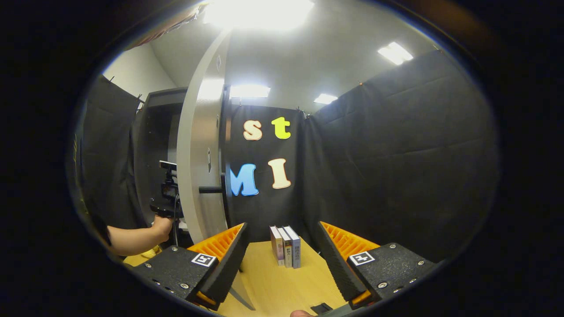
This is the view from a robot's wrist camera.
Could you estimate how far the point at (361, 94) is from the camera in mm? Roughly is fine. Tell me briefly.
Around 830 millimeters.
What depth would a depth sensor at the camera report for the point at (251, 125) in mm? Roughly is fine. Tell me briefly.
The depth is 1368 millimeters.
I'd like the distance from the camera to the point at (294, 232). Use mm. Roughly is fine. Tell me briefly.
Its depth is about 560 millimeters.
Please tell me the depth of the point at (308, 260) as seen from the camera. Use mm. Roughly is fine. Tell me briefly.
It's 566 millimeters away.
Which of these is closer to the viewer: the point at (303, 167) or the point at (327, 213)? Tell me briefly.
The point at (327, 213) is the nearer one.
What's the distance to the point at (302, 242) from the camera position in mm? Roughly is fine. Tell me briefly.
Roughly 788 millimeters.
